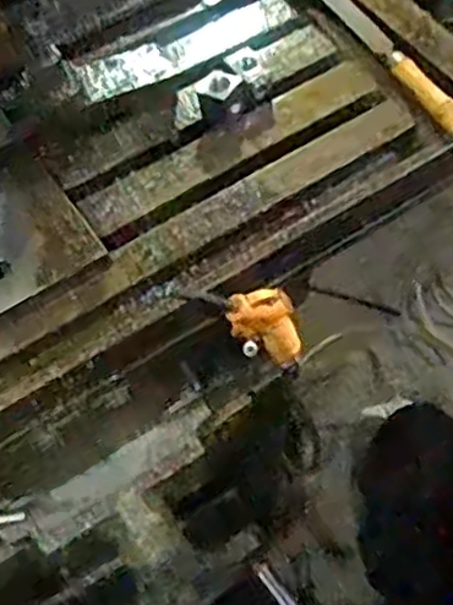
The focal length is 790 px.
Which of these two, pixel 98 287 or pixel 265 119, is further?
pixel 265 119

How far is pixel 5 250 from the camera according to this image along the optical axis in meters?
0.51

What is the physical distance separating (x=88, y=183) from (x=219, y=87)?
119 mm

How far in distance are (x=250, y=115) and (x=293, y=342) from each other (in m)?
0.18

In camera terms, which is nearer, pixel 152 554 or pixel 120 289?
pixel 120 289

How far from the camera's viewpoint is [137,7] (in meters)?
0.63

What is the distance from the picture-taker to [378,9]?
65.7 centimetres

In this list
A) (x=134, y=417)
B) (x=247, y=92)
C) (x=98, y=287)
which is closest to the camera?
(x=98, y=287)

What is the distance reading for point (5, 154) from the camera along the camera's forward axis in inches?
21.13

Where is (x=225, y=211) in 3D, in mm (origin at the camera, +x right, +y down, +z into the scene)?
(-1, -64, 553)

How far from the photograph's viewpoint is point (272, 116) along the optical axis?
0.60 m

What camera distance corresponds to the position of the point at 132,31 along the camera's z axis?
0.62 m

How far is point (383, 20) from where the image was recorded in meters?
0.65

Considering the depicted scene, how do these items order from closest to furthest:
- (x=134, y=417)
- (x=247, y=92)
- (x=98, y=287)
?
1. (x=98, y=287)
2. (x=247, y=92)
3. (x=134, y=417)

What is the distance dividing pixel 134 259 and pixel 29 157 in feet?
0.34

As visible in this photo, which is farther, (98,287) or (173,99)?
(173,99)

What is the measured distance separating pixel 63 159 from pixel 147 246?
96 millimetres

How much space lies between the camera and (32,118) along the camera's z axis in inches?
21.94

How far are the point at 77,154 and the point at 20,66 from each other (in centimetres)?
7.4

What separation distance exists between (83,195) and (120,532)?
27.0cm

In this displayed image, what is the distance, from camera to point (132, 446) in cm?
64.6

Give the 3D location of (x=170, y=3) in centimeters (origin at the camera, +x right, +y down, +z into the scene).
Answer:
(-4.7, -24.6, 64.2)

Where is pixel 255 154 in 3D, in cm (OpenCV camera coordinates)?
(2.0, -10.9, 58.1)
